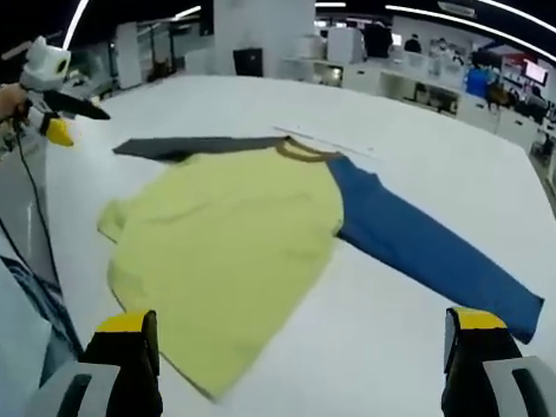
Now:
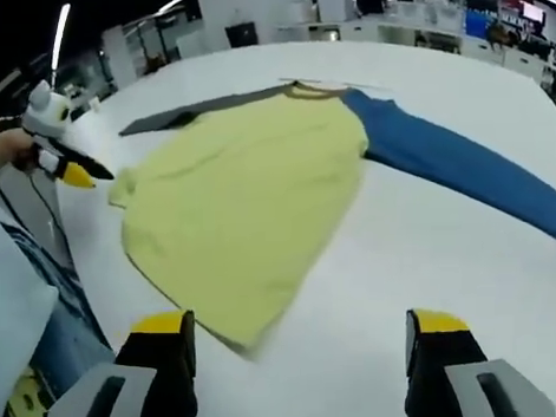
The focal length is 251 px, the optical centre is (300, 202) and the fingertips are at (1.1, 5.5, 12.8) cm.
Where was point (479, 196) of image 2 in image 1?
[437, 287]
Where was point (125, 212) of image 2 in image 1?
[114, 247]
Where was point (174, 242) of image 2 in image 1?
[158, 292]
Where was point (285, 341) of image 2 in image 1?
[247, 393]
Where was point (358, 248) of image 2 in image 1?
[320, 322]
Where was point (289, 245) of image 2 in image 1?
[259, 313]
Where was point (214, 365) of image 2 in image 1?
[185, 403]
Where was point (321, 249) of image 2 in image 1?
[285, 321]
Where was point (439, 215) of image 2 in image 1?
[394, 302]
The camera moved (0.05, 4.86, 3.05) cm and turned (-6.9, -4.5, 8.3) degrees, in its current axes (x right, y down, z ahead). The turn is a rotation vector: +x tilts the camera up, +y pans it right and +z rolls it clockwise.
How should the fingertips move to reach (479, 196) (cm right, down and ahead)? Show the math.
Match in image 1: (437, 287)
Lens distortion: too large to triangulate
Depth ~ 20.9 cm
Right of the camera ~ 18.4 cm
Down from the camera ~ -0.6 cm
Offset = (right, down, depth) - fingertips = (18.4, -0.6, 20.9) - (1.1, 5.5, 12.8) = (17.3, -6.1, 8.1) cm
If I closed now, would that point be between the fingertips? no
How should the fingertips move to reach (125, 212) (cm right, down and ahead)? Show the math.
Match in image 1: (114, 247)
Lens distortion: too large to triangulate
Depth ~ 25.4 cm
Right of the camera ~ -21.5 cm
Down from the camera ~ 1.1 cm
Offset = (right, down, depth) - fingertips = (-21.5, 1.1, 25.4) - (1.1, 5.5, 12.8) = (-22.6, -4.4, 12.6) cm
If I closed now, would that point be between the fingertips? no
